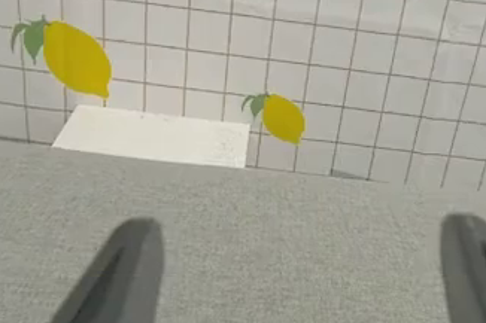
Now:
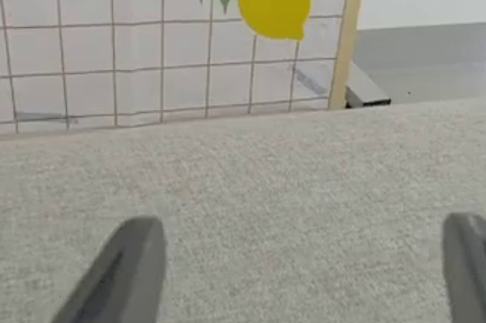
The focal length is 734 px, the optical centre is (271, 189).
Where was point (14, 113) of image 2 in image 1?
[330, 170]
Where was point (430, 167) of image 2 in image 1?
out of view
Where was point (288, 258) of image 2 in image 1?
out of view
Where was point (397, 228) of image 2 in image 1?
out of view
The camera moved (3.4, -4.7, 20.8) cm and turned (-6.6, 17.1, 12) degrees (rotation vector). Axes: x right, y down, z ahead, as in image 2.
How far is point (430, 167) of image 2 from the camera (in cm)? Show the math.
In image 1: out of view, so can't triangulate
Depth by eye ≈ 23.2 cm
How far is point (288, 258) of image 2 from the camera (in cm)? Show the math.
In image 1: out of view, so can't triangulate
Depth by eye ≈ 18.5 cm
